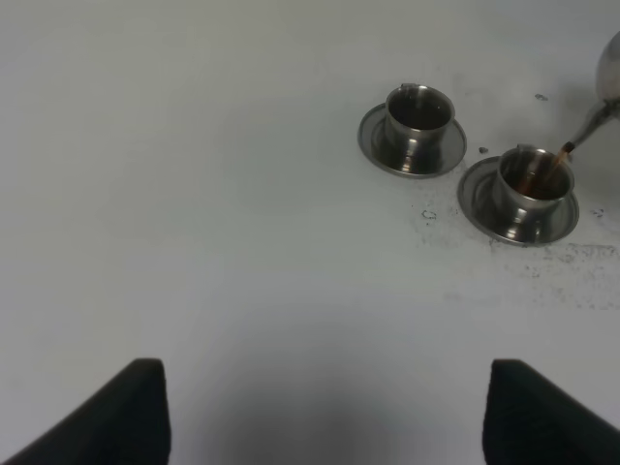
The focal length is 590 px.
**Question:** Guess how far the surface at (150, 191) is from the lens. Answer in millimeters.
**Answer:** It's 466 mm away.

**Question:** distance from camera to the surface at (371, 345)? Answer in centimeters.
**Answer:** Somewhere near 39.4 cm.

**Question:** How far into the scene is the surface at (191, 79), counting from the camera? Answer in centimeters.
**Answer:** Roughly 55.5 cm from the viewpoint.

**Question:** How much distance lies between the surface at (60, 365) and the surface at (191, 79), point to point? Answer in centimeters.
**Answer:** Around 29.6 cm, point to point.

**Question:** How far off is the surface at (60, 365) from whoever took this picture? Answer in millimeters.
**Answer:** Maybe 371 mm.

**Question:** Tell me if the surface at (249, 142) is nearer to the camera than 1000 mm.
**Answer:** yes

